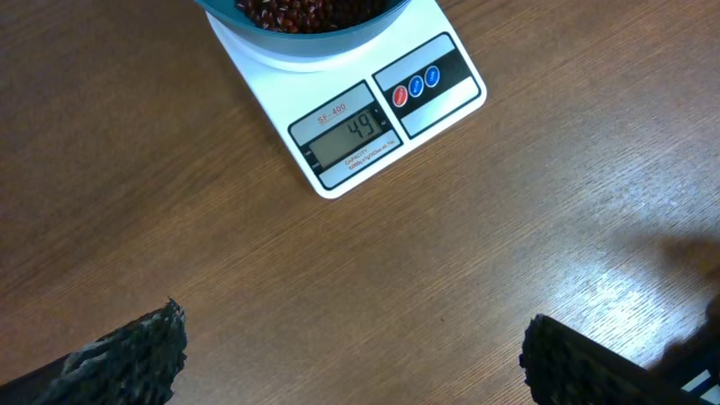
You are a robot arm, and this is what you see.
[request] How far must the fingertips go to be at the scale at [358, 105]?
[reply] Something like 8.0 inches.
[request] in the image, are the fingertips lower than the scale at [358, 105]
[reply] Yes.
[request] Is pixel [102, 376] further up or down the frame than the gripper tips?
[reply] In the frame, pixel [102, 376] appears further down.
